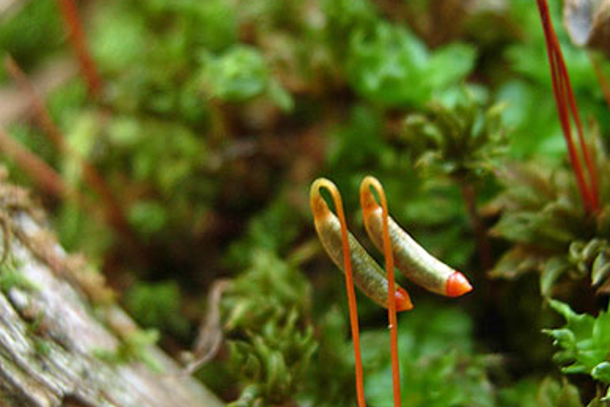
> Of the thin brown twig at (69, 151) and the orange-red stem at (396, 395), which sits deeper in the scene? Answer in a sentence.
From the camera's viewpoint, the farther of the thin brown twig at (69, 151) and the orange-red stem at (396, 395) is the thin brown twig.
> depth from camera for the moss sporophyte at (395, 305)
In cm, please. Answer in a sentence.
Seen from the camera, the moss sporophyte at (395, 305) lies at a depth of 4.8 centimetres.
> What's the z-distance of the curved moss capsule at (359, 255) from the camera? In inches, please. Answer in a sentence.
The distance from the camera to the curved moss capsule at (359, 255) is 1.9 inches.
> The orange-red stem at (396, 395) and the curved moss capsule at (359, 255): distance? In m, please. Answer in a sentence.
The straight-line distance between the orange-red stem at (396, 395) and the curved moss capsule at (359, 255) is 0.006 metres.
